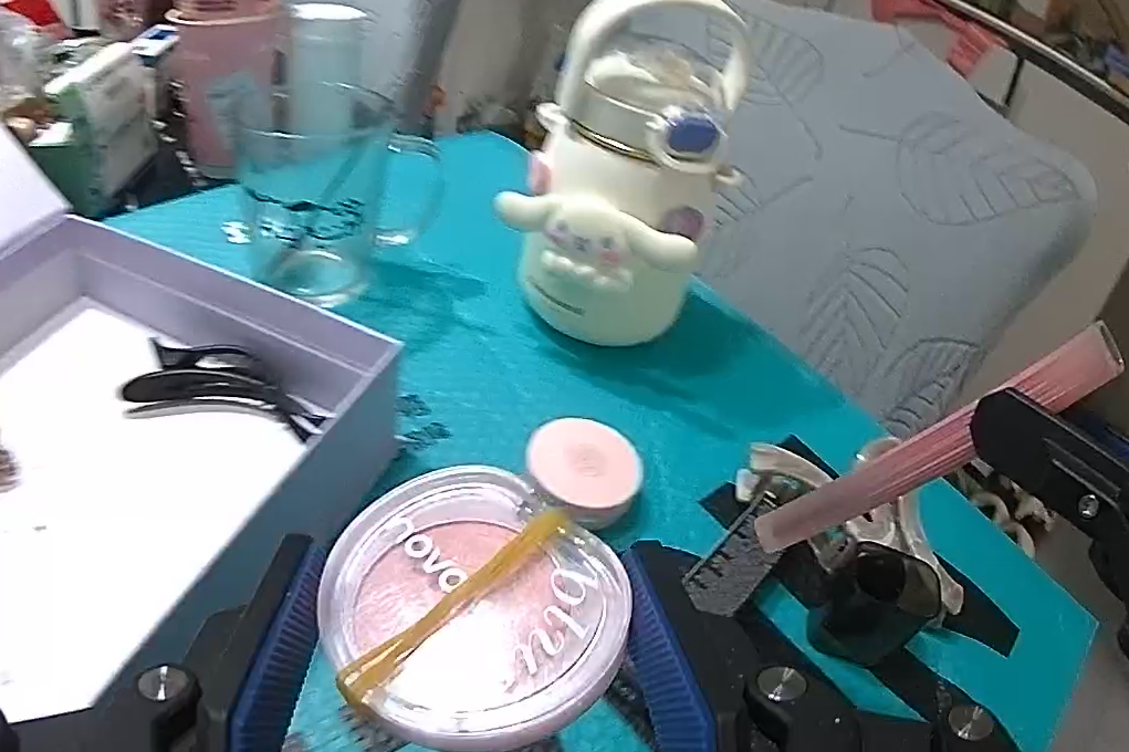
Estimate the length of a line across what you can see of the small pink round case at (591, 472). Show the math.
True span ≈ 5.2 cm
Edge pixels: (531, 437), (635, 498)
Span in pixels = sqrt((635 - 531)^2 + (498 - 437)^2) = 121 px
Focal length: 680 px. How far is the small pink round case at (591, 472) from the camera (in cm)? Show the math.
Depth = focal length * true span / span in pixels = 680 * 5.2 / 121 = 29.2 cm
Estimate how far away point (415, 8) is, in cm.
59.2
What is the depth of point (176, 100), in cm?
61.6
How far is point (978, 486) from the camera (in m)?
1.259
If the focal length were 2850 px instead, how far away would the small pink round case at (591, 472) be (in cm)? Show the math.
Depth = focal length * true span / span in pixels = 2850 * 5.2 / 121 = 122.5 cm
